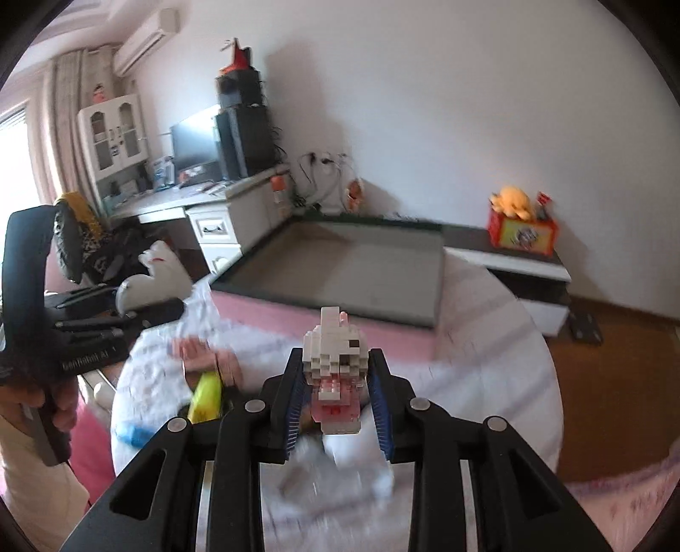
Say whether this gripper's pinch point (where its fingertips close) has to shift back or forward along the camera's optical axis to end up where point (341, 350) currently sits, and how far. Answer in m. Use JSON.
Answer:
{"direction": "back", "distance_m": 0.037}

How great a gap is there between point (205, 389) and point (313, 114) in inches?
54.15

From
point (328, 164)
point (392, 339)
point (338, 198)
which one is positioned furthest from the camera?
point (338, 198)

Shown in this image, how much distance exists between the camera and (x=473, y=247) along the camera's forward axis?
3.329ft

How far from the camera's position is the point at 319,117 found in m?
1.142

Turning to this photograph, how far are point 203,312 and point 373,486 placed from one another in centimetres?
32.2

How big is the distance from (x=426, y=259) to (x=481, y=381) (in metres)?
0.229

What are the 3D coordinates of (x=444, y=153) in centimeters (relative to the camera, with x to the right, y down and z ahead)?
(52.1, -65.2, 104.5)

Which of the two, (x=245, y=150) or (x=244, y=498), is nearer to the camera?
(x=244, y=498)

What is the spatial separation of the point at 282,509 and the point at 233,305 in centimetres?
23.8

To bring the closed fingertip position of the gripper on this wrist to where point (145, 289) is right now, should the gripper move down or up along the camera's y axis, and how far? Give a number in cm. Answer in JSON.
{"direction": "up", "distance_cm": 3.8}

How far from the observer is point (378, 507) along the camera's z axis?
0.467 ft

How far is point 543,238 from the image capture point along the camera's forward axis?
880 mm

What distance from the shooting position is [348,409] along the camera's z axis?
0.102 meters

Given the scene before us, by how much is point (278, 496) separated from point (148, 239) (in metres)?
2.130

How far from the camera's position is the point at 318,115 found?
3.722 feet

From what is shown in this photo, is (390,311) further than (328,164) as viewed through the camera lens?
No

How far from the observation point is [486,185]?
1.047m

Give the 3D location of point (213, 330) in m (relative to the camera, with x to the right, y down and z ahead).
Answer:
(-0.161, 0.053, 0.323)

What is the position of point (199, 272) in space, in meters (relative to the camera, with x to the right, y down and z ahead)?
(-1.082, -0.151, 1.912)

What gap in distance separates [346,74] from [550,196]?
1.178 meters

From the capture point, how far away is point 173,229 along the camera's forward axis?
6.911ft

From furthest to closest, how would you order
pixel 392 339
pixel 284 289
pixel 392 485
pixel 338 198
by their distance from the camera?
pixel 338 198, pixel 284 289, pixel 392 339, pixel 392 485

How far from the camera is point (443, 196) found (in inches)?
46.13

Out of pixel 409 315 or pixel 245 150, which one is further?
pixel 245 150

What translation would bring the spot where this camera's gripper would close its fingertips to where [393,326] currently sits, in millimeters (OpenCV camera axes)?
(52, -4, 103)

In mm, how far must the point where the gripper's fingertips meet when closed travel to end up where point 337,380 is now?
37
